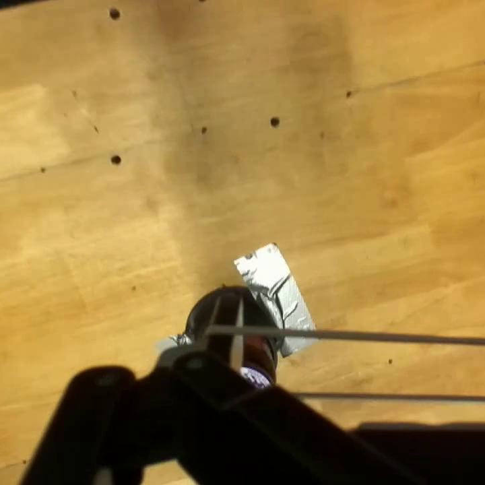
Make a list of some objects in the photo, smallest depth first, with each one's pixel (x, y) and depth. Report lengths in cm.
silver duct tape: [265, 271]; 52.4 cm
silver duct tape: [163, 345]; 53.8 cm

